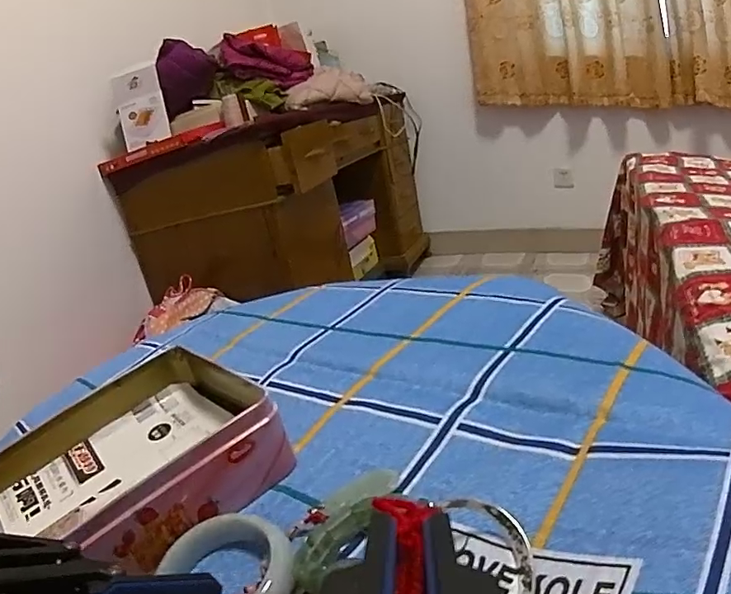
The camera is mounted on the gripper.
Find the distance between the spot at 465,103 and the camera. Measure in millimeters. Roughly 2109 mm.
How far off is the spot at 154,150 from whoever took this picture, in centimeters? The camera is 129.9 cm from the spot at 154,150.
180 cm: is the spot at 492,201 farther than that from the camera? Yep
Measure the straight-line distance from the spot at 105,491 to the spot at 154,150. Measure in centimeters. Somewhere around 122.2 cm.
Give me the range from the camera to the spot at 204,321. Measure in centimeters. About 50.3 cm from the camera.
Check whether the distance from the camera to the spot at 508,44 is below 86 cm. Nope
